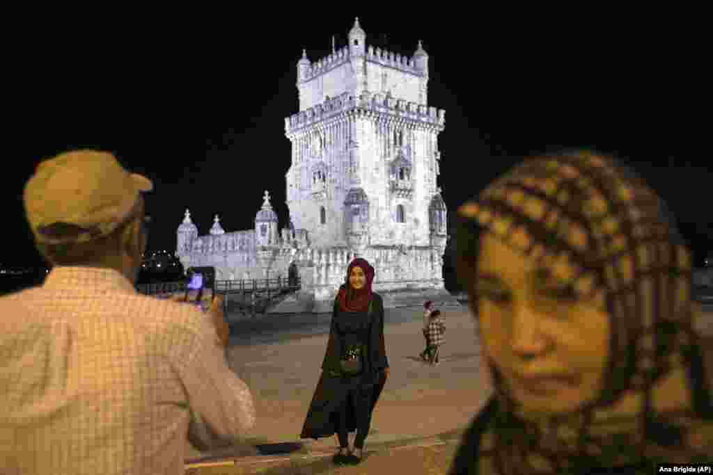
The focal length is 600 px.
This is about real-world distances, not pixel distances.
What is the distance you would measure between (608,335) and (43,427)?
5.12 ft

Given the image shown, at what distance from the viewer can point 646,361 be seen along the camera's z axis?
3.26 feet

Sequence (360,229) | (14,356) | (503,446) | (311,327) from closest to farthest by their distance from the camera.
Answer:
1. (503,446)
2. (14,356)
3. (311,327)
4. (360,229)

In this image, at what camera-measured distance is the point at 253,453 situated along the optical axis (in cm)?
648

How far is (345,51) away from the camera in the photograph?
123ft

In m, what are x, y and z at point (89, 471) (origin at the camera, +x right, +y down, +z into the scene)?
(-0.78, 0.68, 1.74)

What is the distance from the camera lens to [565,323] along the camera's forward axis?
1.04 m

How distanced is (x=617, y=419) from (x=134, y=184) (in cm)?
157

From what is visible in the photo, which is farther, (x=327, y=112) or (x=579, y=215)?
(x=327, y=112)

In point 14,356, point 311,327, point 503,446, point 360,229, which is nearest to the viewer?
point 503,446

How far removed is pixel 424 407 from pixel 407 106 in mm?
31418

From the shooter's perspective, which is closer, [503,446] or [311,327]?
[503,446]

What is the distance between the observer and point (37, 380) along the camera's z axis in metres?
1.74

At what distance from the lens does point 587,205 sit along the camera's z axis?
102cm

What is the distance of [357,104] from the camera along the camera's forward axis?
116 feet

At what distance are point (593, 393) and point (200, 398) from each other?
123 cm

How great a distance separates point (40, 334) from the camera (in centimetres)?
175

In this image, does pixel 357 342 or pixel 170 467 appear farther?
pixel 357 342

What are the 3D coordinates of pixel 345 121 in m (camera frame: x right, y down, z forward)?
(-0.69, -7.03, 36.22)

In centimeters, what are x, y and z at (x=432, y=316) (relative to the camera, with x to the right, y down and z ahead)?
(169, 176, 1328)

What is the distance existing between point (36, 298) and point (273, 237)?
37.6 meters

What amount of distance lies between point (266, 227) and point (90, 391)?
37539 millimetres

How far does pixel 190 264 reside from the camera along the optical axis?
160 feet
